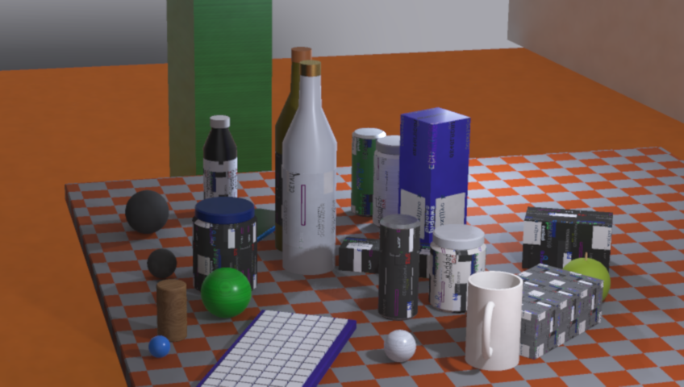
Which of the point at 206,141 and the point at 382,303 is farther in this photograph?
the point at 206,141

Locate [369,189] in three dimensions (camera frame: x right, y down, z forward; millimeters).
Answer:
(44, -7, 2524)

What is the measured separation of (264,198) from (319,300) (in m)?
0.464

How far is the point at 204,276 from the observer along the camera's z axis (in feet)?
7.185

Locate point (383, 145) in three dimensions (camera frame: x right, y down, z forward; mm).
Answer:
(63, -73, 2443)

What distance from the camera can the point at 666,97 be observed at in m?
5.974

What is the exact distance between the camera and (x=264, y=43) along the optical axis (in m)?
3.317

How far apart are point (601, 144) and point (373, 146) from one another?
3.195 meters

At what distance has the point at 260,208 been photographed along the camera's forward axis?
100.42 inches

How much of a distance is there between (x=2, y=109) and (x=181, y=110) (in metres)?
2.600

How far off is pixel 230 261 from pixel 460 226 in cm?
31.5

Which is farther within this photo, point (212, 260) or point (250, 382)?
point (212, 260)

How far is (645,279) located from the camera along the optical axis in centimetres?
228.9

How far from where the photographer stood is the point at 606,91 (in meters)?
6.328

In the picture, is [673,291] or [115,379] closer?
[673,291]

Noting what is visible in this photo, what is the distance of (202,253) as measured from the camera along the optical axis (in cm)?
218.2

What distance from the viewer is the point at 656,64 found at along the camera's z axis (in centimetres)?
602.5
